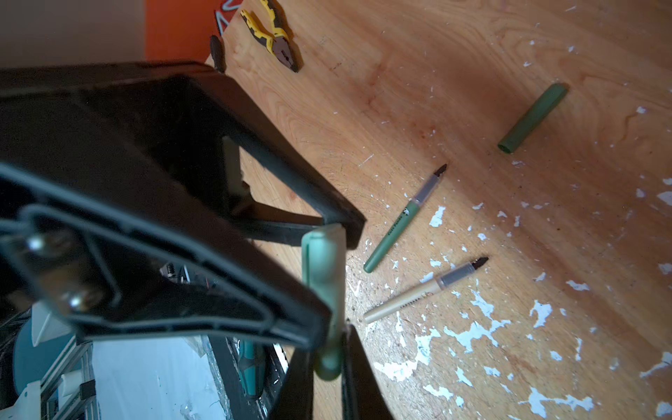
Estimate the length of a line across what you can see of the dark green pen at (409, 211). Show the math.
Actual size ≈ 12.3 cm
Edge pixels: (366, 272), (443, 164)
Size in the image = √((443 − 366)² + (272 − 164)²) = 133 px
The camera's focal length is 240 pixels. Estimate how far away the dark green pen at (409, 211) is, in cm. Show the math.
Depth = focal length × actual size ÷ size in the image = 240 × 12.3 ÷ 133 = 22.2 cm
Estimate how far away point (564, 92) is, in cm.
18.4
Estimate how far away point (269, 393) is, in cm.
28.6
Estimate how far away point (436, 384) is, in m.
0.205
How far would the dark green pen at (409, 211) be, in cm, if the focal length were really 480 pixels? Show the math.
Depth = focal length × actual size ÷ size in the image = 480 × 12.3 ÷ 133 = 44.4 cm
